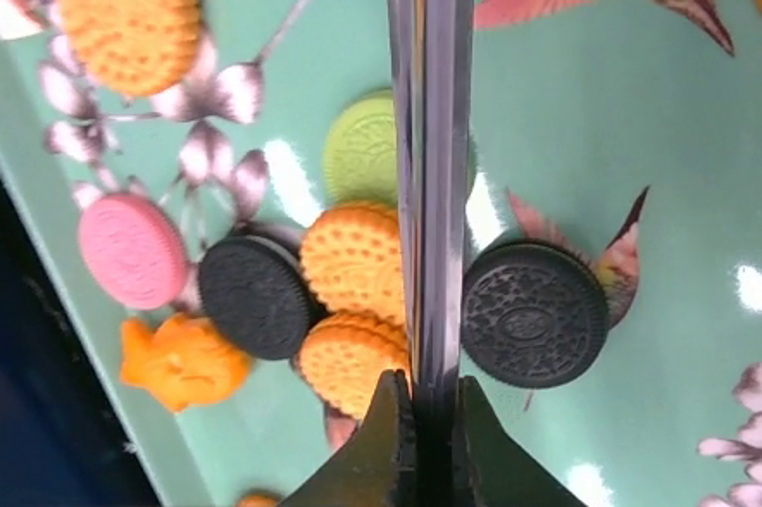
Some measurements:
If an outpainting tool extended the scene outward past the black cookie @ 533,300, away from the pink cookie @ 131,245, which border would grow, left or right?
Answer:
right
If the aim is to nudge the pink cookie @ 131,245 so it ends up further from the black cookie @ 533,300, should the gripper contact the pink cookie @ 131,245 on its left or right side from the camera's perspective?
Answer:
right
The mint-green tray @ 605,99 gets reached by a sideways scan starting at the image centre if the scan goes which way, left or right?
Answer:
right
